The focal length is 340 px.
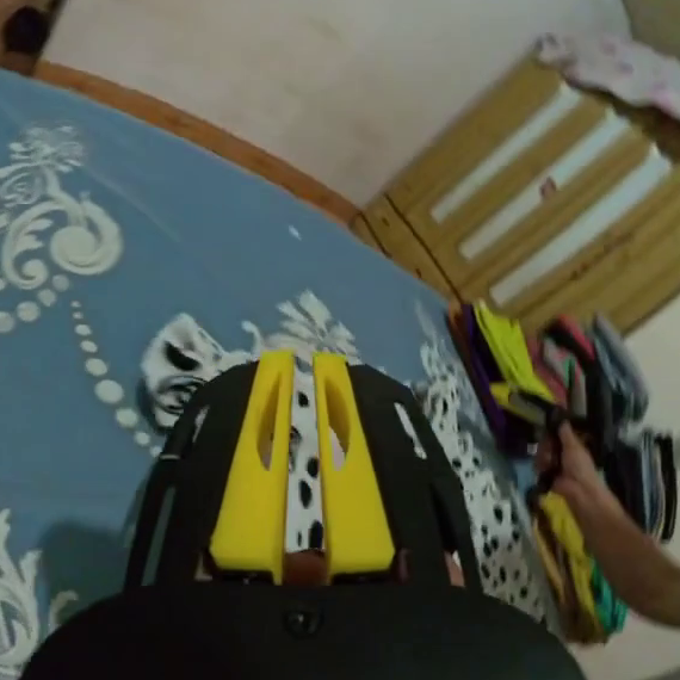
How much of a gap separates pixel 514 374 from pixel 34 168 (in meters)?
0.899

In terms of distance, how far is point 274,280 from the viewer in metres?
0.425

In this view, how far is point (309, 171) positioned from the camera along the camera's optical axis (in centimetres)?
222.0

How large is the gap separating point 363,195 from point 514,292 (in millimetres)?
1424

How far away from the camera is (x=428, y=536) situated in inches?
2.53

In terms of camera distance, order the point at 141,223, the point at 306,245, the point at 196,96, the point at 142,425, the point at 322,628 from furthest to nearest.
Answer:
the point at 196,96 → the point at 306,245 → the point at 141,223 → the point at 142,425 → the point at 322,628

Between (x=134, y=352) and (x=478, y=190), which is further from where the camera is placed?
(x=478, y=190)

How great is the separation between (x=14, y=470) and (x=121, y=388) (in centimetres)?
9.8

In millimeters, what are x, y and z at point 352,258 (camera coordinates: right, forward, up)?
(26, 657, 162)

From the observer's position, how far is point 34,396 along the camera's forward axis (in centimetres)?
16.0

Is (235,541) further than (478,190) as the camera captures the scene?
No

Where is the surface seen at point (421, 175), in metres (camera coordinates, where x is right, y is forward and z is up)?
(0.617, 2.302, 1.207)

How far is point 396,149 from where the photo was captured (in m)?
2.255

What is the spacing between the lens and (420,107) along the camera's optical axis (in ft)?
6.534

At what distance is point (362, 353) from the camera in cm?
47.9

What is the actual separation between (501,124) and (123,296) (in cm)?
251.3

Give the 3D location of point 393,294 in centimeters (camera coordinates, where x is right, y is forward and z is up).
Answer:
(11.4, 71.3, 9.9)

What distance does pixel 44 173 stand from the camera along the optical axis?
0.246 meters

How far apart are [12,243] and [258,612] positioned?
1.082 ft

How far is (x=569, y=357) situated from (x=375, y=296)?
2.829 feet

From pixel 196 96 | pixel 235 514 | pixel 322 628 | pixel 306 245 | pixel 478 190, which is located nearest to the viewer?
pixel 322 628

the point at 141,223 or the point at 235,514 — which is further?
the point at 141,223

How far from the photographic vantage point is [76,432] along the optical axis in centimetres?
17.1
